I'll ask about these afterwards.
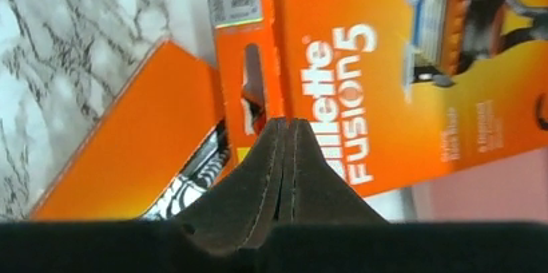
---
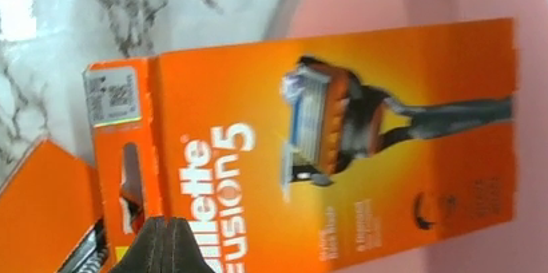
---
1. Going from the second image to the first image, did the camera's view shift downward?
Yes
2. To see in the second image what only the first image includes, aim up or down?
Down
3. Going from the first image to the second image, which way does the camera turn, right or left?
Right
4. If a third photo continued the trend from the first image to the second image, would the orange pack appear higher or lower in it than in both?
Lower
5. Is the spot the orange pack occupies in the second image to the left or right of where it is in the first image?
Left
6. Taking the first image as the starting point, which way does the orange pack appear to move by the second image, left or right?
Left
